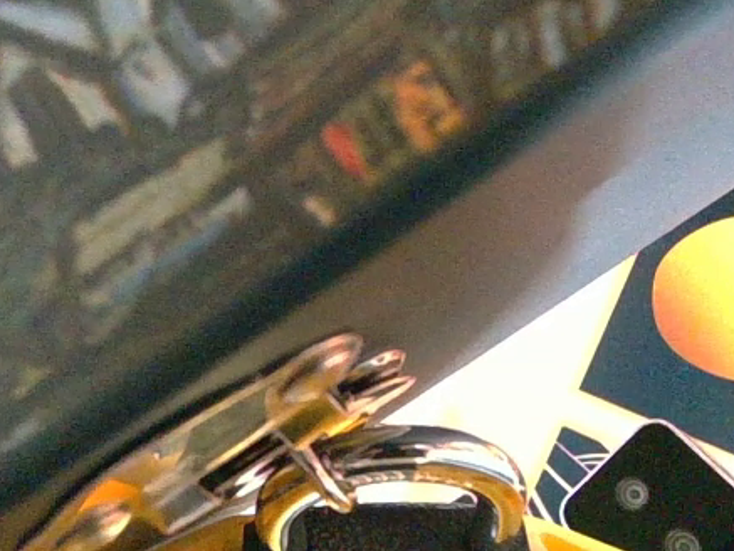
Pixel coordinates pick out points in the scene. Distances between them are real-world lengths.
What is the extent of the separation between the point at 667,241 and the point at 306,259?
2.485 ft

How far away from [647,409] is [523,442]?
0.13 m

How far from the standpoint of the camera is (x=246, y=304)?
4.7cm

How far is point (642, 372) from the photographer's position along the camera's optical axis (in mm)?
695

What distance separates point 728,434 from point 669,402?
61 millimetres

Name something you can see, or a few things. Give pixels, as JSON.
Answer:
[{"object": "silvery shackle", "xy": [419, 452]}, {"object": "box", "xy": [333, 158]}]

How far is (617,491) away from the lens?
181mm

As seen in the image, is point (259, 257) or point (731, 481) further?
point (731, 481)

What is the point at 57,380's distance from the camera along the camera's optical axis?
0.150 ft

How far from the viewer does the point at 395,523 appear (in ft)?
0.24

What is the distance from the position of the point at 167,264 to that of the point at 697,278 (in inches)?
29.71

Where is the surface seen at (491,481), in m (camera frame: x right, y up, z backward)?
(0.012, -0.021, -0.066)

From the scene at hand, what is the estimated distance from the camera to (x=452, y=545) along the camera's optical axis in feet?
0.23

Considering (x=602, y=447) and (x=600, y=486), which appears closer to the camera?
(x=600, y=486)

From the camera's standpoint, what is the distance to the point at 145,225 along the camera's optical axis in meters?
0.04

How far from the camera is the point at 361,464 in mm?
64

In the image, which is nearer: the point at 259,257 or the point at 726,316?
the point at 259,257

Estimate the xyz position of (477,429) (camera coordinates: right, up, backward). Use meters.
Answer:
(0.122, -0.170, -0.726)
